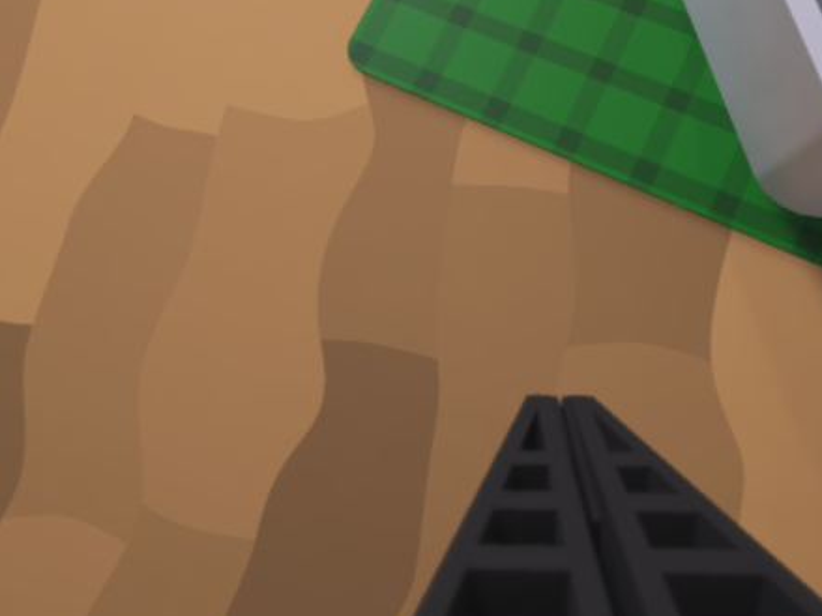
[request] The spot at pixel [42, 81], left of the hand or right of it?
[reply] left
[request] Want to know: the spot at pixel [51, 382] or the spot at pixel [534, 150], nearer the gripper tips?
[reply] the spot at pixel [534, 150]
[request] Report the distance the spot at pixel [42, 81] lies ahead of the fingertips along the gripper's heading.
[reply] approximately 0.120 metres
